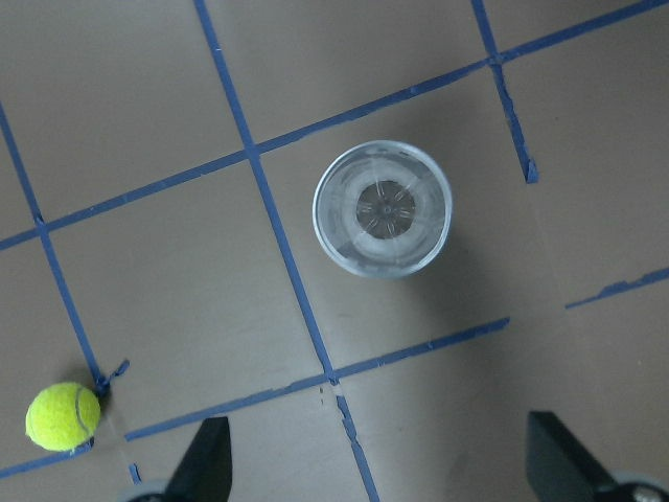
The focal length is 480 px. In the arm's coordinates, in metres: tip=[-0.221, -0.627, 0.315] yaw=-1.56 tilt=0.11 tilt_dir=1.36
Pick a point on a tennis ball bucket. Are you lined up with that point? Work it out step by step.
Tennis ball bucket: pixel (382, 199)
Spot straight below the gripper: (384, 283)
Offset right in the picture ≈ -0.003 m
Offset up in the picture ≈ 0.083 m
Picture right, in the arm's axes = (cos(yaw), sin(yaw)) = (cos(-1.56), sin(-1.56)) = (0.011, -1.000)
Picture up, in the arm's axes = (-sin(yaw), cos(yaw)) = (1.000, 0.011)
Move = offset right · picture right + offset up · picture up = -0.003 · (0.011, -1.000) + 0.083 · (1.000, 0.011) = (0.083, 0.004) m
New position = tip + move = (-0.221, -0.627) + (0.083, 0.004) = (-0.138, -0.623) m
Distance to move = √(0.083² + 0.004²) = 0.083 m
Lined up (within 0.02 m)? 0.083 ≥ 0.02, so no
